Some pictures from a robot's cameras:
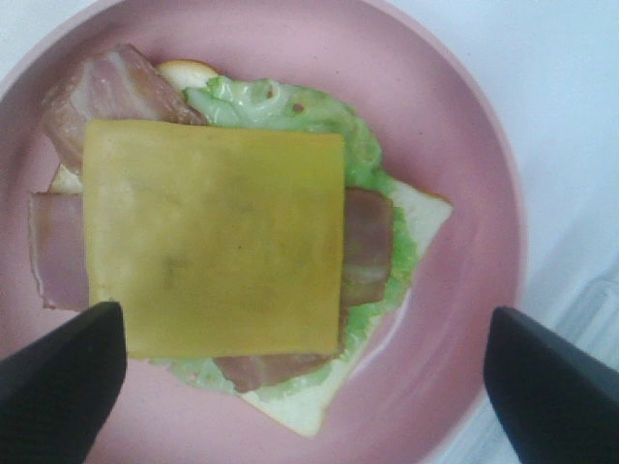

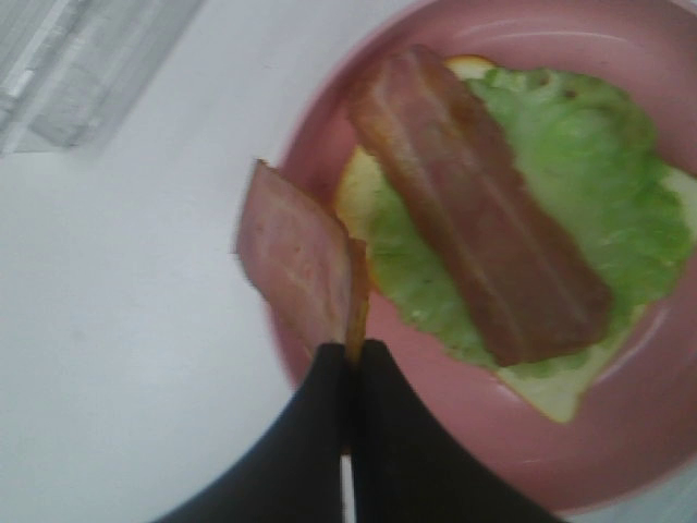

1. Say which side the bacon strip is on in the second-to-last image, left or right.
Left.
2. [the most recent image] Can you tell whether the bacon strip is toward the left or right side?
Right.
